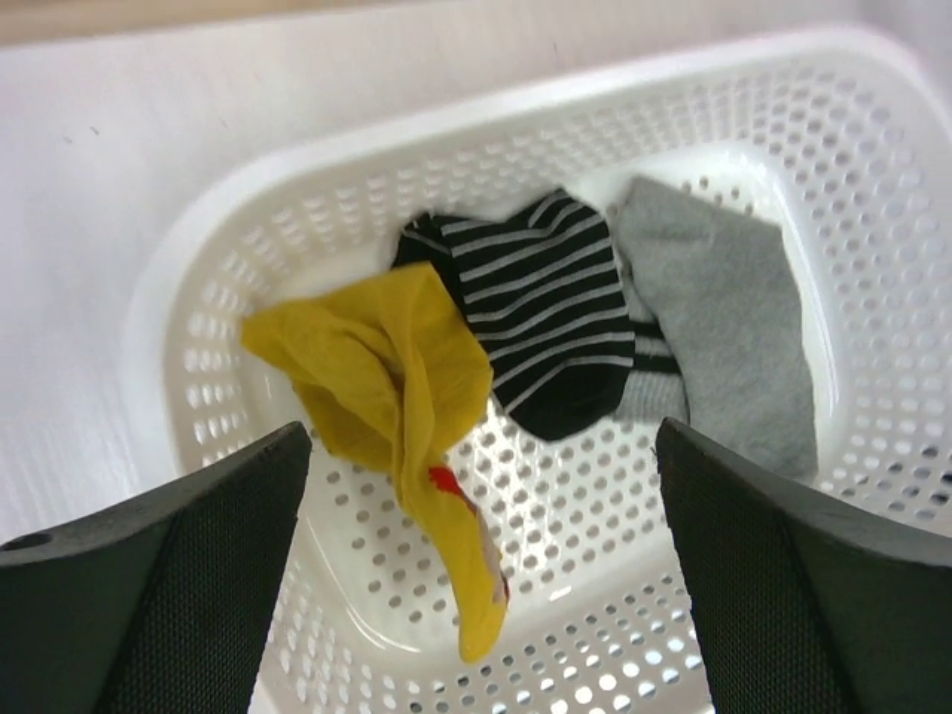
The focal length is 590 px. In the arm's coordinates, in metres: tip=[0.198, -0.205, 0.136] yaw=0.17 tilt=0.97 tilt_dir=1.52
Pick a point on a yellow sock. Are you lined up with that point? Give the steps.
Yellow sock: pixel (387, 372)
Where the gripper would land if lowered straight down: (435, 422)
Offset right in the picture ≈ -0.014 m
Offset up in the picture ≈ 0.018 m
Picture right, in the arm's axes = (cos(yaw), sin(yaw)) = (cos(0.17), sin(0.17)) = (0.986, 0.169)
Picture up, in the arm's axes = (-sin(yaw), cos(yaw)) = (-0.169, 0.986)
Move = offset right × picture right + offset up × picture up = -0.014 × (0.986, 0.169) + 0.018 × (-0.169, 0.986) = (-0.017, 0.015) m
New position = tip + move = (0.198, -0.205) + (-0.017, 0.015) = (0.181, -0.190) m
Distance to move = √((-0.017)² + 0.015²) = 0.023 m
Lined up (within 0.02 m)? 0.023 ≥ 0.02, so no
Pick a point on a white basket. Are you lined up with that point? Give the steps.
White basket: pixel (194, 283)
Where the gripper would land if lowered straight down: (435, 422)
Offset right in the picture ≈ -0.074 m
Offset up in the picture ≈ 0.043 m
Picture right, in the arm's axes = (cos(yaw), sin(yaw)) = (cos(0.17), sin(0.17)) = (0.986, 0.169)
Picture up, in the arm's axes = (-sin(yaw), cos(yaw)) = (-0.169, 0.986)
Move = offset right × picture right + offset up × picture up = -0.074 × (0.986, 0.169) + 0.043 × (-0.169, 0.986) = (-0.080, 0.030) m
New position = tip + move = (0.198, -0.205) + (-0.080, 0.030) = (0.118, -0.175) m
Distance to move = √((-0.080)² + 0.030²) = 0.085 m
Lined up (within 0.02 m)? 0.085 ≥ 0.02, so no
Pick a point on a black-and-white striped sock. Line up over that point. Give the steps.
Black-and-white striped sock: pixel (543, 320)
Where the gripper would land if lowered straight down: (435, 422)
Offset right in the picture ≈ 0.060 m
Offset up in the picture ≈ 0.041 m
Picture right, in the arm's axes = (cos(yaw), sin(yaw)) = (cos(0.17), sin(0.17)) = (0.986, 0.169)
Picture up, in the arm's axes = (-sin(yaw), cos(yaw)) = (-0.169, 0.986)
Move = offset right × picture right + offset up × picture up = 0.060 × (0.986, 0.169) + 0.041 × (-0.169, 0.986) = (0.052, 0.051) m
New position = tip + move = (0.198, -0.205) + (0.052, 0.051) = (0.250, -0.154) m
Distance to move = √(0.052² + 0.051²) = 0.073 m
Lined up before the move (within 0.02 m)? 0.073 ≥ 0.02, so no
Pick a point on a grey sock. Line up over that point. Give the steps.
Grey sock: pixel (722, 335)
Where the gripper would land if lowered straight down: (435, 422)
Offset right in the picture ≈ 0.161 m
Offset up in the picture ≈ 0.037 m
Picture right, in the arm's axes = (cos(yaw), sin(yaw)) = (cos(0.17), sin(0.17)) = (0.986, 0.169)
Picture up, in the arm's axes = (-sin(yaw), cos(yaw)) = (-0.169, 0.986)
Move = offset right × picture right + offset up × picture up = 0.161 × (0.986, 0.169) + 0.037 × (-0.169, 0.986) = (0.152, 0.064) m
New position = tip + move = (0.198, -0.205) + (0.152, 0.064) = (0.350, -0.141) m
Distance to move = √(0.152² + 0.064²) = 0.165 m
Lined up before the move (within 0.02 m)? 0.165 ≥ 0.02, so no
